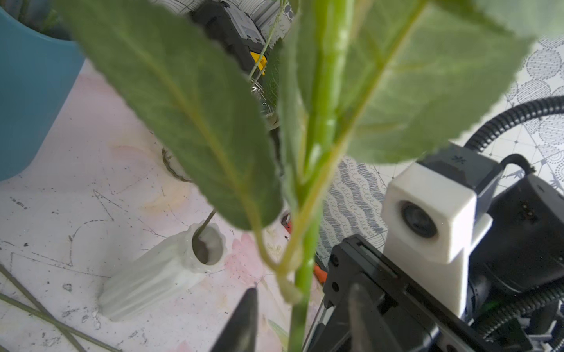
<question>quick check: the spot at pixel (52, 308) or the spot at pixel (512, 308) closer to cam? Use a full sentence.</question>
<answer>Comparing the spot at pixel (52, 308) and the spot at pixel (512, 308), the smaller distance from the camera belongs to the spot at pixel (512, 308).</answer>
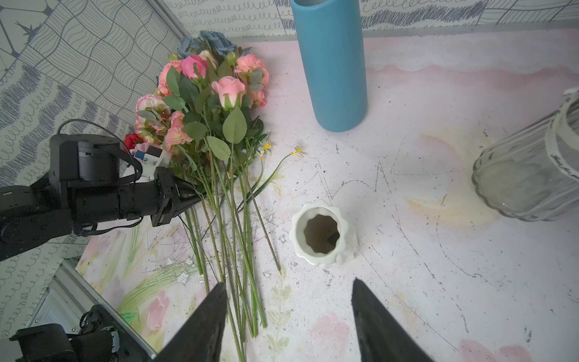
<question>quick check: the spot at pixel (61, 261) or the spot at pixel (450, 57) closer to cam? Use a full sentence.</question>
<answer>Comparing the spot at pixel (61, 261) and the spot at pixel (450, 57), the smaller distance from the camera belongs to the spot at pixel (450, 57).</answer>
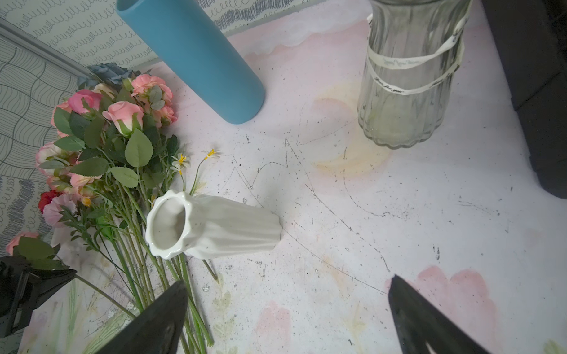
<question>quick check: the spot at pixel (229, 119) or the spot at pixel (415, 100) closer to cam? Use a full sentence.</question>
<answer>Comparing the spot at pixel (229, 119) and the spot at pixel (415, 100), the smaller distance from the camera belongs to the spot at pixel (415, 100).</answer>
